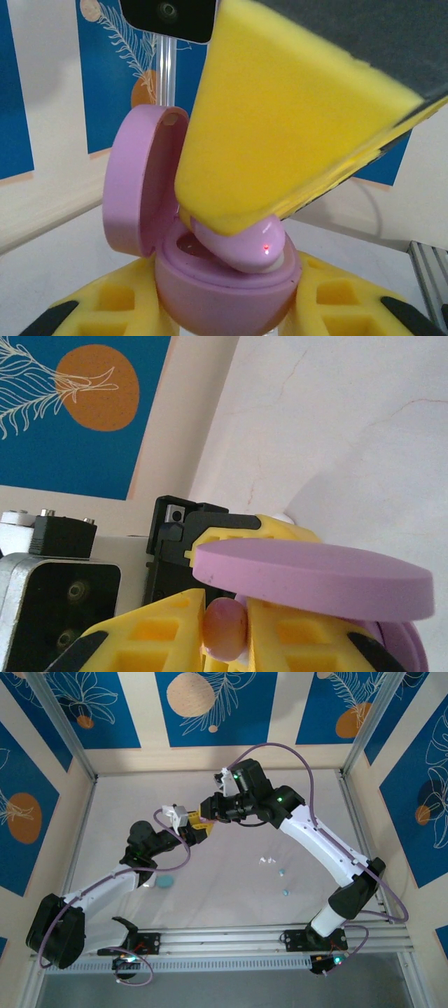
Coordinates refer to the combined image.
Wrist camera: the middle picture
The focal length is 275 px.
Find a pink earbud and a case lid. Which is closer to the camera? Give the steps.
Pink earbud: at (226, 624), depth ≈ 8.1 cm
Case lid: at (308, 577), depth ≈ 5.3 cm
Depths: 5.3 < 8.1
Closer to the camera: case lid
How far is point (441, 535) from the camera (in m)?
0.306
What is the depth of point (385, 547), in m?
0.347
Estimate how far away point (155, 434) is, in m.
0.643
